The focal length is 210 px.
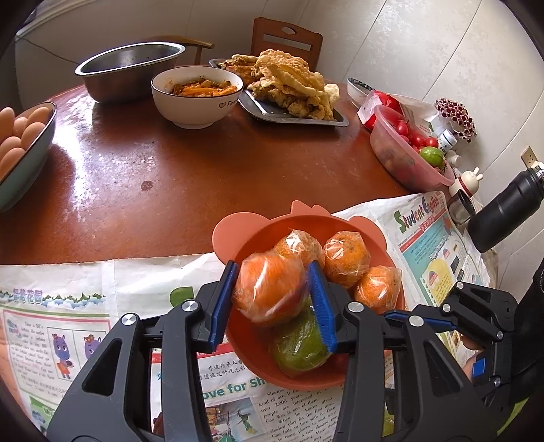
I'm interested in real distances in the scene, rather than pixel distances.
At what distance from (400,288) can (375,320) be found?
0.402 ft

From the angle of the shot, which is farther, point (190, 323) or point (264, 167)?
point (264, 167)

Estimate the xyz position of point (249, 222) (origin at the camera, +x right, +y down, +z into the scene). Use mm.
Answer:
(-16, 3, 151)

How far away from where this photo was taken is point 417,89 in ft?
1.966

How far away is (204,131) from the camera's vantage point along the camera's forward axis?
9.24 inches

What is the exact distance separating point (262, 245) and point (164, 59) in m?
0.272

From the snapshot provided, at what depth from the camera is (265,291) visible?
0.098m

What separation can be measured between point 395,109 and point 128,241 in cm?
51.6

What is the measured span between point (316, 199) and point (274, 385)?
0.604ft

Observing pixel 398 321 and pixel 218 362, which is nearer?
pixel 398 321

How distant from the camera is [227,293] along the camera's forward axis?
9.3cm

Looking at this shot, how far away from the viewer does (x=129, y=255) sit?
132mm

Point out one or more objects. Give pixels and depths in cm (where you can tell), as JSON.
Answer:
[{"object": "wrapped orange", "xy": [268, 292], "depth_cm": 9.8}, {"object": "wrapped green fruit", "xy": [299, 346], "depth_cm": 9.9}, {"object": "round brown table", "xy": [169, 169], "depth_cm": 18.8}, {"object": "black bottle", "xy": [503, 217]}, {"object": "orange plastic bowl", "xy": [237, 234], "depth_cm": 14.3}]

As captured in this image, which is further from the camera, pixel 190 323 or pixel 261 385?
pixel 261 385

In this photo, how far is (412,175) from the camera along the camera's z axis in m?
0.288

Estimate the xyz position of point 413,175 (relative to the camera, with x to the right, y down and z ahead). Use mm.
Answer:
(235, -69, 287)

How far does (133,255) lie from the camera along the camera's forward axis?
0.439 ft

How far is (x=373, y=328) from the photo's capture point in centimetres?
6.2
